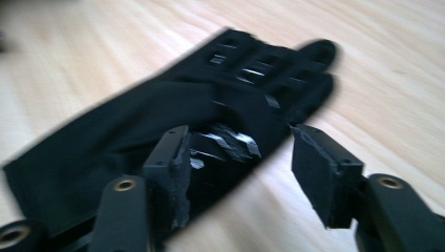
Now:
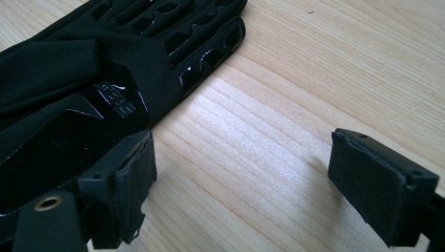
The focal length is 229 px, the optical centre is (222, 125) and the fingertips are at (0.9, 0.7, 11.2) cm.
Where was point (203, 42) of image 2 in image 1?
[301, 96]
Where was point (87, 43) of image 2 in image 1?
[207, 88]
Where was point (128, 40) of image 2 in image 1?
[238, 87]
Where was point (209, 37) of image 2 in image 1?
[306, 91]
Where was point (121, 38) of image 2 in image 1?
[232, 84]
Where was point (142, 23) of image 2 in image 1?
[249, 73]
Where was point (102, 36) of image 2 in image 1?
[215, 81]
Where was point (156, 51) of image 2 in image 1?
[263, 101]
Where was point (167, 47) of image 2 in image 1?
[271, 98]
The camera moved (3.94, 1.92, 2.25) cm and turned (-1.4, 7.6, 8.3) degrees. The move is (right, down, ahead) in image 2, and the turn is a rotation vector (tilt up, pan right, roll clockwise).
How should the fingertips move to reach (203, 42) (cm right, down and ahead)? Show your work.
Match in image 1: (301, 96)
Lens distortion: small
With the camera's turn undone = (301, 96) rotated by (1.4, -7.6, -8.3) degrees = (263, 83)
Parallax in x = 263 − 203 = 60 px
Pixels from centre = 263 − 222 = 41 px
Depth = (focal length × move right − pixels from centre × move ahead) / parallax = (229 × 3.94 − 41 × 2.25) / 60 = (902.26 − 92.25) / 60 = 810.01 / 60 = 13.5 cm
Right of the camera = (x − centre x) × depth / focal length = (203 − 222) × 13.5 / 229 = -1.1 cm
Down from the camera = (y − centre y) × depth / focal length = (42 − 125) × 13.5 / 229 = -4.9 cm
From the fingertips = (right, down, depth) − fingertips = (-1.1, -4.9, 13.5) − (0.9, 0.7, 11.2) = (-2.0, -5.6, 2.3) cm
Between the fingers? no
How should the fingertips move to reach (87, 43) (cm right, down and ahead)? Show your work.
Match in image 1: (207, 88)
Lens distortion: small
With the camera's turn undone = (207, 88) rotated by (1.4, -7.6, -8.3) degrees = (170, 86)
Parallax in x = 170 − 87 = 83 px
Pixels from centre = 170 − 222 = -52 px
Depth = (focal length × move right − pixels from centre × move ahead) / parallax = (229 × 3.94 − (-52) × 2.25) / 83 = (902.26 − (-117)) / 83 = 1019.26 / 83 = 12.3 cm
Right of the camera = (x − centre x) × depth / focal length = (87 − 222) × 12.3 / 229 = -7.3 cm
Down from the camera = (y − centre y) × depth / focal length = (43 − 125) × 12.3 / 229 = -4.4 cm
From the fingertips = (right, down, depth) − fingertips = (-7.3, -4.4, 12.3) − (0.9, 0.7, 11.2) = (-8.2, -5.1, 1.1) cm
Between the fingers? no
